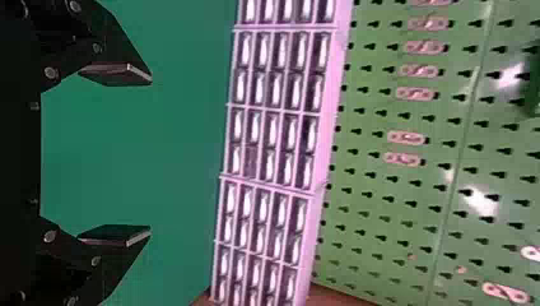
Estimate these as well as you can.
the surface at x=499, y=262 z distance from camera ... 581 millimetres
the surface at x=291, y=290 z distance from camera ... 631 millimetres
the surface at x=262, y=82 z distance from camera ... 583 millimetres
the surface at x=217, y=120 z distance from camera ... 600 millimetres
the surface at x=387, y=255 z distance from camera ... 669 millimetres
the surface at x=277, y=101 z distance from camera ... 574 millimetres
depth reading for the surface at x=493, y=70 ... 553 millimetres
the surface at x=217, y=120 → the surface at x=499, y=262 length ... 679 millimetres
